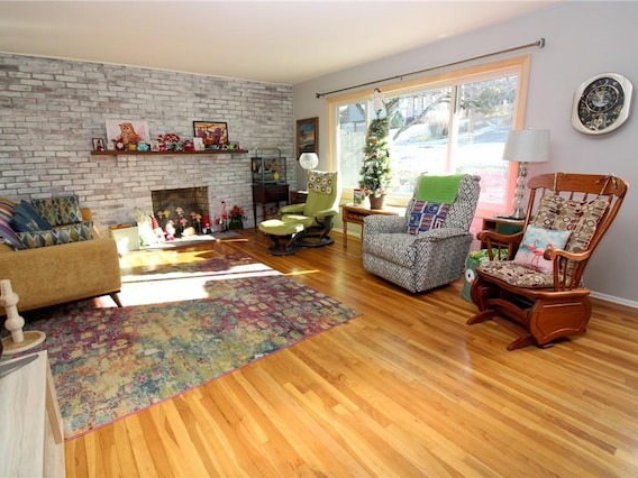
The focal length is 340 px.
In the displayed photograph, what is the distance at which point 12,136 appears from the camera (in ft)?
13.0

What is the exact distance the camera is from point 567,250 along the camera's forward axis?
2289 millimetres

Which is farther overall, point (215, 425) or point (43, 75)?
point (43, 75)

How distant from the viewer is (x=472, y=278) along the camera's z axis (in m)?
2.82

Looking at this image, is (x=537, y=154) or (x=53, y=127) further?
(x=53, y=127)

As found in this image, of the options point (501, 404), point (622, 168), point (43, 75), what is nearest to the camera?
point (501, 404)

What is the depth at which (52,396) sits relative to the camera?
1.39 m

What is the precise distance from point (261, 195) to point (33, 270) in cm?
351

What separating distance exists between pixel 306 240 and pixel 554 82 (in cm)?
324

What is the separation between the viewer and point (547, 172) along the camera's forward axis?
3.09m

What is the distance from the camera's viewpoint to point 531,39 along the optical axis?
3.02 metres

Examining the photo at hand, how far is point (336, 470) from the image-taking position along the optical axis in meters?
1.39

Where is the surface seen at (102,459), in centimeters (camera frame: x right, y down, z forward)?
(-91, 93, 146)

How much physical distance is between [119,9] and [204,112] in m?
2.47

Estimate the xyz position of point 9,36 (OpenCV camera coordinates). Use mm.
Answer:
(-2990, -1958, 3339)

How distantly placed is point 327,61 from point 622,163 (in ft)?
11.0

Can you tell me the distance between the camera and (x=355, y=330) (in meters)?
2.47

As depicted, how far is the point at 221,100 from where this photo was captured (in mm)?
5365

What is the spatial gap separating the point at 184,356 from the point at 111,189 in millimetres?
3450

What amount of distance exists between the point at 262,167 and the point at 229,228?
114 centimetres

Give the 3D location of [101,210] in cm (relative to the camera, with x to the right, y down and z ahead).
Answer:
(-292, -38, 463)

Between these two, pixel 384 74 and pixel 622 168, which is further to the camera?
pixel 384 74

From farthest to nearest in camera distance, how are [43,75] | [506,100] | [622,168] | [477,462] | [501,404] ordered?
[43,75] → [506,100] → [622,168] → [501,404] → [477,462]
